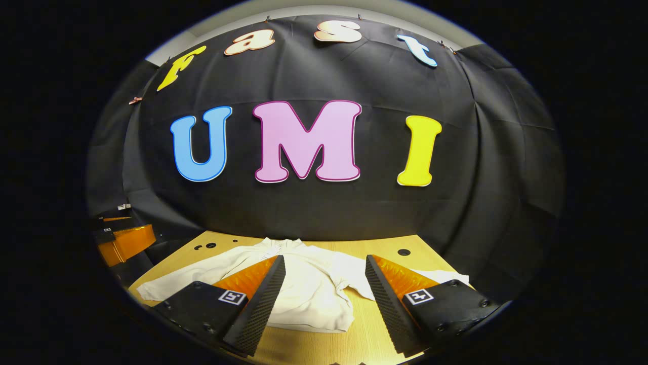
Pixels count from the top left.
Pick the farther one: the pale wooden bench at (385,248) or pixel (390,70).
the pale wooden bench at (385,248)
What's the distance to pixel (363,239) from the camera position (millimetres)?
653 millimetres
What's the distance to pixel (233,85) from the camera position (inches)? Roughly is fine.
15 inches
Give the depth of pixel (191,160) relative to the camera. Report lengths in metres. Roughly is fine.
0.46 metres
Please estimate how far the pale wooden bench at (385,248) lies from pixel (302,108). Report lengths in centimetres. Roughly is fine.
64 centimetres
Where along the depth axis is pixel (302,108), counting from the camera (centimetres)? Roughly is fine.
42 centimetres
